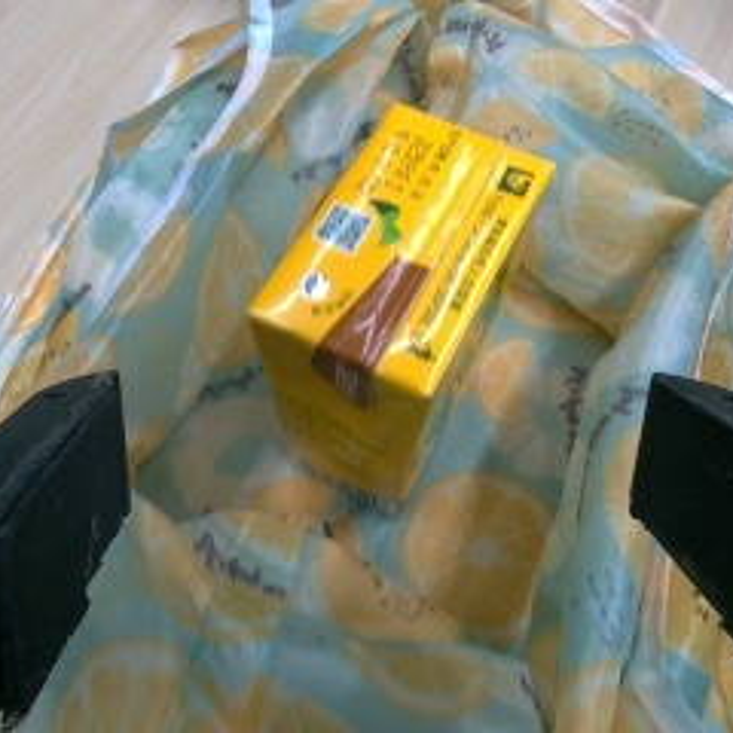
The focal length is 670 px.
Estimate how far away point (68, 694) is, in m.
0.13
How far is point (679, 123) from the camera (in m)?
0.21
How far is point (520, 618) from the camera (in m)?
0.20
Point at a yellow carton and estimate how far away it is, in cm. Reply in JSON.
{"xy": [374, 306], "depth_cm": 13.0}
